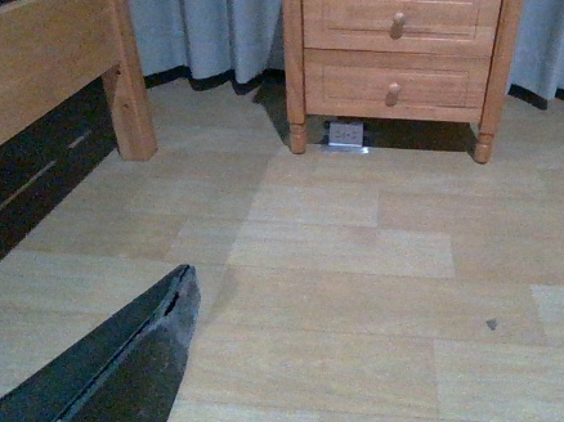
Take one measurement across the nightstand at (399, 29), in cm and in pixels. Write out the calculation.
Actual size ≈ 44.5 cm
Opposite edges: (283, 23), (516, 36)
Size in the image = √((516 - 283)² + (36 - 23)²) = 233 px
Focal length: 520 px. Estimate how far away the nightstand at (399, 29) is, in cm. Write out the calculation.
Distance = focal length · actual size / size in the image = 520 · 44.5 / 233 = 99.3 cm
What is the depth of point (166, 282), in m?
0.09
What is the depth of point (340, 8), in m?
0.97
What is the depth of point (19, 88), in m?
0.74
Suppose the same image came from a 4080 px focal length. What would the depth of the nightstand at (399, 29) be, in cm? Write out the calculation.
Distance = focal length · actual size / size in the image = 4080 · 44.5 / 233 = 779.2 cm
